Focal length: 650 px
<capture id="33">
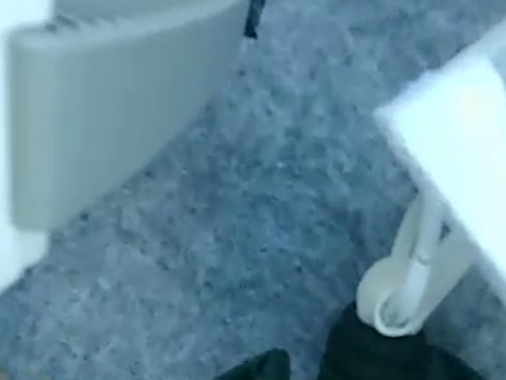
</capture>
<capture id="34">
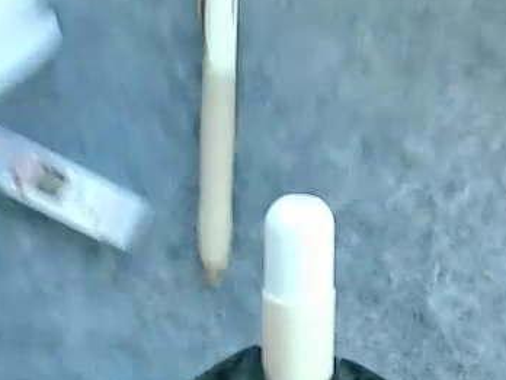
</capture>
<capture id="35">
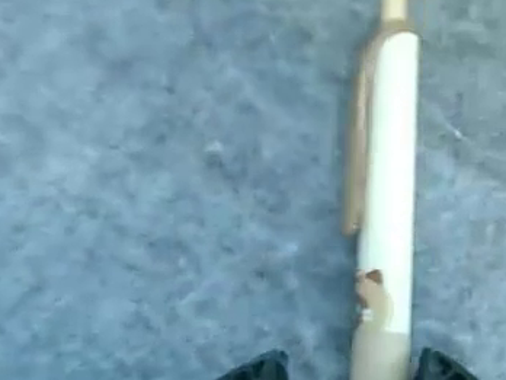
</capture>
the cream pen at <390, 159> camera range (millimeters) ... 138
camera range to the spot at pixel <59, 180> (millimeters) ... 155
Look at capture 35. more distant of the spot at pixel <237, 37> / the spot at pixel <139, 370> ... spot at pixel <237, 37>
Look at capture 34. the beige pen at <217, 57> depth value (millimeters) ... 235
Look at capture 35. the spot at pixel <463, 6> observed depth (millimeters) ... 156
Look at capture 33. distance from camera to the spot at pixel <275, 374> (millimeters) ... 117
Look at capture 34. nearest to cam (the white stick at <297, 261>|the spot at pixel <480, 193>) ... white stick at <297, 261>
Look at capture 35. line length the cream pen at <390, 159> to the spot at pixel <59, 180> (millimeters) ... 74
